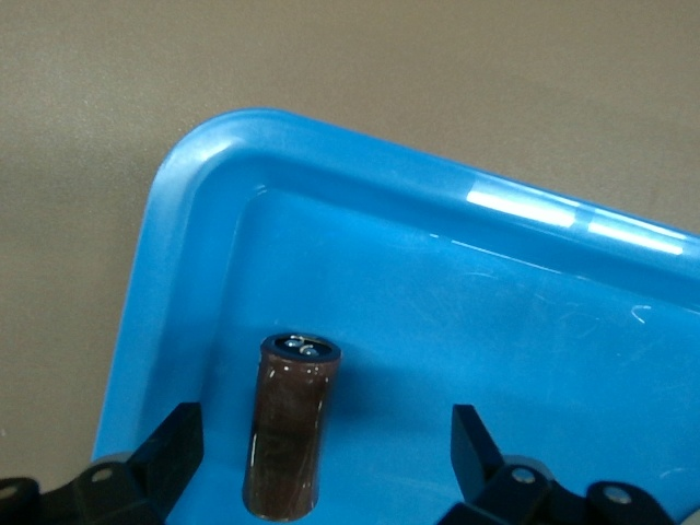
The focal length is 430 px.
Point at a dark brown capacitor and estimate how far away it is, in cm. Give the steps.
Position in the image: (291, 427)
Edges: (252, 423), (320, 431)
Size in pixels = √((320 − 252)² + (431 − 423)²) = 68 px
Actual size ≈ 2.4 cm
Distance from the camera = focal length × actual size / size in pixels = 430 × 2.4 / 68 = 15.2 cm
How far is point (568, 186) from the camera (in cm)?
16.5
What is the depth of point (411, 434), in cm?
17.6
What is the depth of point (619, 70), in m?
0.160
